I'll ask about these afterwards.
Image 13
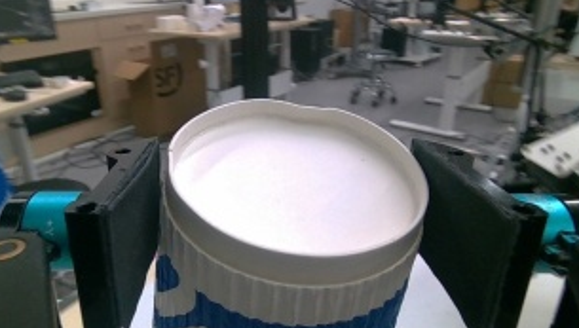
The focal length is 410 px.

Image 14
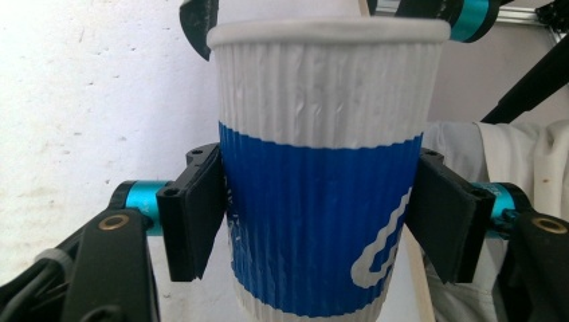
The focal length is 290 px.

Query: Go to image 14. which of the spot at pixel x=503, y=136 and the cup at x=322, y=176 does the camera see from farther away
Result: The spot at pixel x=503, y=136.
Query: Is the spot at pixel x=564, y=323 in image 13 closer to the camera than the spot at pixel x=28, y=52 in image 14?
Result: Yes.
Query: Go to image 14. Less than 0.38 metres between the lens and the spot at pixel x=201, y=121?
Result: Yes.
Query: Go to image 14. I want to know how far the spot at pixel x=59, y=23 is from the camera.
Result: 0.239 metres.
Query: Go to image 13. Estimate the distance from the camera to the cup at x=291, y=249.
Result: 0.078 metres.
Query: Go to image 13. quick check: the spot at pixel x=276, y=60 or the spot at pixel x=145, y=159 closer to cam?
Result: The spot at pixel x=145, y=159.
